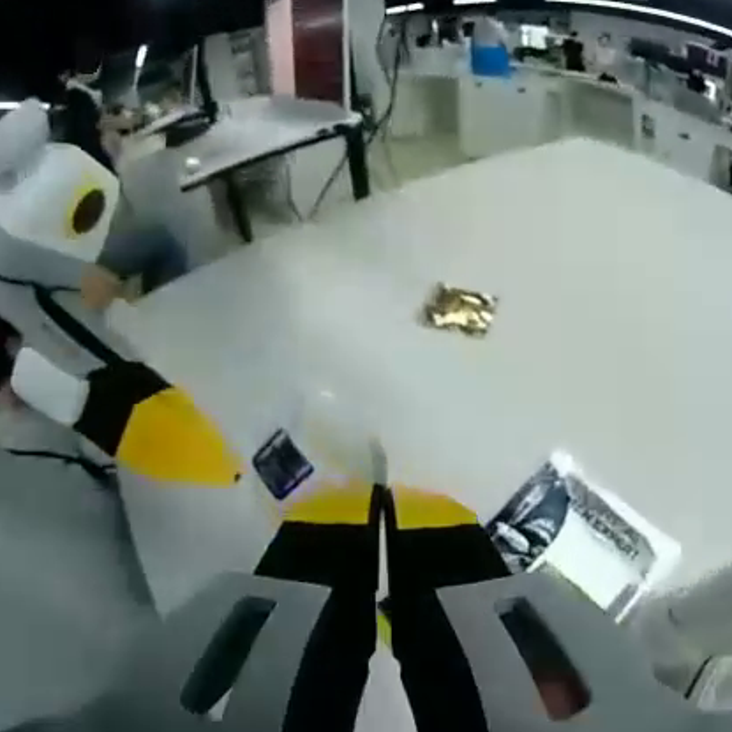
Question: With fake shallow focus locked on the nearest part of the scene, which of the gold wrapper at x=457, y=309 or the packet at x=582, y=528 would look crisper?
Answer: the packet

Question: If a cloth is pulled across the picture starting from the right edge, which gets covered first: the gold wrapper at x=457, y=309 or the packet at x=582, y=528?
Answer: the packet

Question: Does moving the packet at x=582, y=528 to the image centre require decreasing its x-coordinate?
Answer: yes

